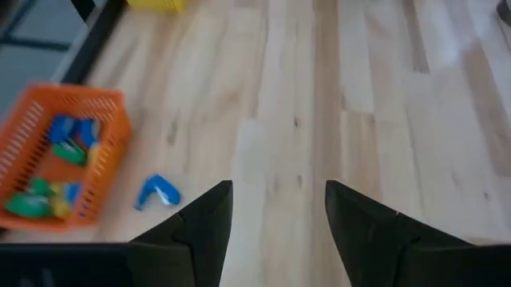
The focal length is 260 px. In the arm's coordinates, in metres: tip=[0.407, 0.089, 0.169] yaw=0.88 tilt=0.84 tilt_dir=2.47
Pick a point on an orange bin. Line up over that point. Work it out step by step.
Orange bin: at (29, 160)
Where the gripper would land: (270, 246)
Offset right in the picture ~ -0.270 m
Offset up in the picture ~ 0.087 m
Picture right, in the arm's axes = (cos(yaw), sin(yaw)) = (cos(0.88), sin(0.88)) = (0.637, 0.771)
Picture up, in the arm's axes = (-sin(yaw), cos(yaw)) = (-0.771, 0.637)
Move = offset right * picture right + offset up * picture up = -0.270 * (0.637, 0.771) + 0.087 * (-0.771, 0.637) = (-0.239, -0.153) m
Goal = tip + move = (0.407, 0.089) + (-0.239, -0.153) = (0.168, -0.064) m
Length of the move = sqrt((-0.239)**2 + (-0.153)**2) = 0.284 m
Lined up before the move (within 0.02 m)? 0.284 >= 0.02, so no
